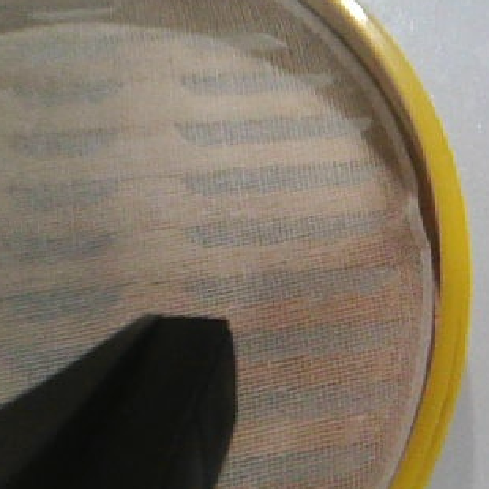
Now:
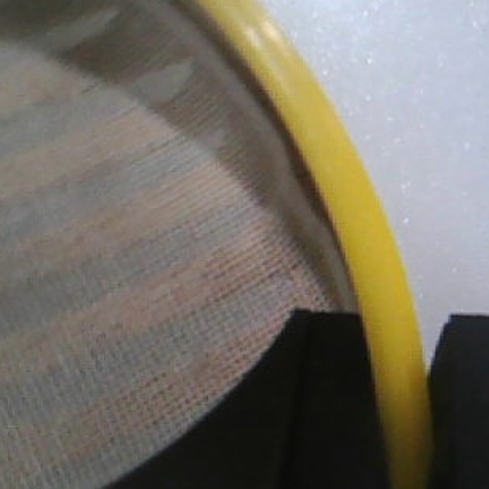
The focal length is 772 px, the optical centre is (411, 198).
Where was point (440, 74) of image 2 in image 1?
[459, 137]
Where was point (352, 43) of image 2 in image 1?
hidden
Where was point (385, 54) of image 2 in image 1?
hidden
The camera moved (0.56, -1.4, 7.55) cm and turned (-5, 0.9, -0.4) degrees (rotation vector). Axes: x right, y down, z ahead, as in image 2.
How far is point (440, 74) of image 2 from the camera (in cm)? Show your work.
Same point in image 1: (459, 137)
Lens distortion: small
With the camera's turn undone = (459, 137) rotated by (5, -0.9, 0.4) degrees = (448, 69)
Shift in x = 448 − 440 = 8 px, too small to triangulate
Depth ≈ 18.3 cm
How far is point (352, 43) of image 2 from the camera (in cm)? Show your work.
Same point in image 1: hidden, so can't triangulate
Depth ≈ 18.4 cm
